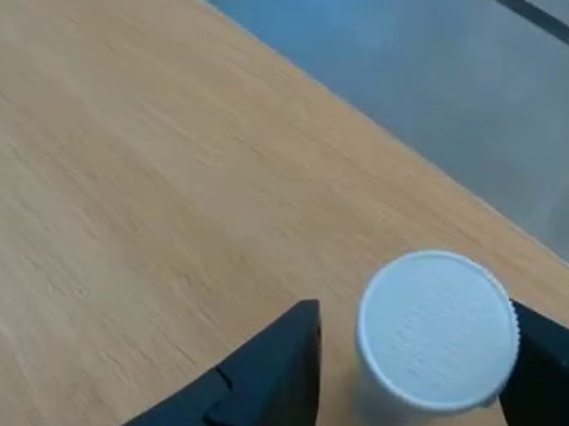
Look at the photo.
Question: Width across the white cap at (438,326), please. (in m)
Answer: 0.025m

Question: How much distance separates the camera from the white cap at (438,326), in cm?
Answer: 8.4cm

